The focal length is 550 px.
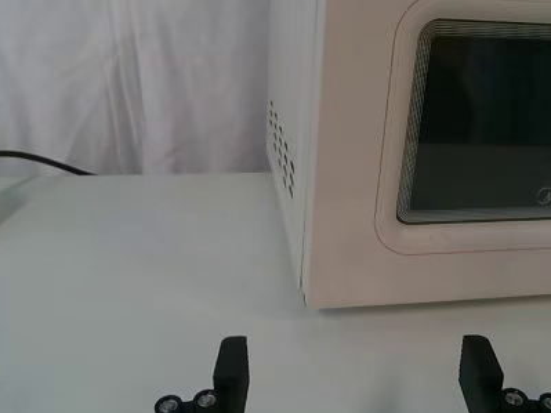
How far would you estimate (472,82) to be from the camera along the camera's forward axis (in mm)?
301

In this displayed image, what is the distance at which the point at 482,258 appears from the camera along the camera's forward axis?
357mm

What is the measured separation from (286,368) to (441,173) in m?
0.15

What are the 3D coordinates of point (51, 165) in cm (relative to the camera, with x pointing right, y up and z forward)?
(-23.7, 4.5, 60.3)

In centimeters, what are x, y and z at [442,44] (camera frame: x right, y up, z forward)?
(9.1, 8.8, 28.7)

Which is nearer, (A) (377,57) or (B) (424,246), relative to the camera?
(A) (377,57)

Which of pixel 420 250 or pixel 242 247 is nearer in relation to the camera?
pixel 420 250

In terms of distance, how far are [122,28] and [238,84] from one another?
5.33 inches

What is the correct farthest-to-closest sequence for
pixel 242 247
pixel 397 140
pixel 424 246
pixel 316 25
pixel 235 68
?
pixel 235 68
pixel 242 247
pixel 424 246
pixel 397 140
pixel 316 25

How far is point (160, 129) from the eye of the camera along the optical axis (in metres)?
0.63

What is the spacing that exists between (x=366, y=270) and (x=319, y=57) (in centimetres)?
14.0

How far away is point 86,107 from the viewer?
0.61 metres

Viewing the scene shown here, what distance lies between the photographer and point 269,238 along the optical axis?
0.47 m

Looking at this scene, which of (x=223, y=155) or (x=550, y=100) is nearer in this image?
(x=550, y=100)

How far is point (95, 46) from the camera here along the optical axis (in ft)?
1.92

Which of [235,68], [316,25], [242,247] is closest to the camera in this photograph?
[316,25]

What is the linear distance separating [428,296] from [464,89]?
14.2 cm

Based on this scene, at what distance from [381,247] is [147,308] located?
0.16 meters

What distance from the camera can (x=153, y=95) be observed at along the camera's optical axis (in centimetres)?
61.5

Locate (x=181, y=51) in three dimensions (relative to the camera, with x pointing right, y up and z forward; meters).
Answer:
(-0.102, 0.169, 0.597)

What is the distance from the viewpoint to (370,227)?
334 millimetres

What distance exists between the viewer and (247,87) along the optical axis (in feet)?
2.04

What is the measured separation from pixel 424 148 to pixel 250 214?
22.2 centimetres
